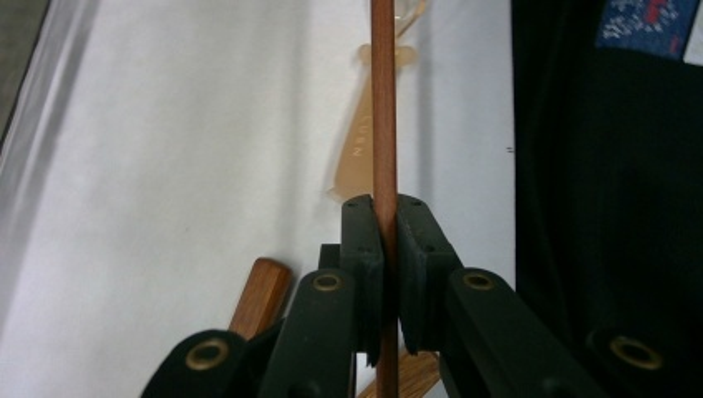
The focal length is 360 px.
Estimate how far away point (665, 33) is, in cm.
19.1
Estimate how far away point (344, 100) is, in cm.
17.4
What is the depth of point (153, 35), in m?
0.186
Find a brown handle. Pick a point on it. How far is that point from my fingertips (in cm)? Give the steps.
Where the fingertips would meet: pixel (381, 223), depth ≈ 11.4 cm
Brown handle: pixel (262, 299), depth ≈ 14.0 cm
Forward = object depth - fingertip depth = 14.0 - 11.4 = 2.6 cm
Right of the fingertips ≈ -4.4 cm
Down from the fingertips ≈ 3.1 cm
Total distance = √(forward² + right² + down²) = √(2.6² + (-4.4)² + 3.1²) = 6.0 cm
